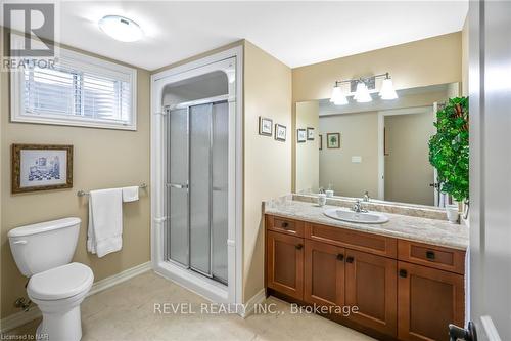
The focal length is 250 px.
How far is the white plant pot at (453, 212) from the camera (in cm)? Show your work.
Endpoints: (452, 204), (452, 223)
Real size: about 14.5 cm
Size in the image = 223 - 204 = 19 px
Distance from the camera = focal length * real size / size in the image = 250 * 14.5 / 19 = 190.8 cm
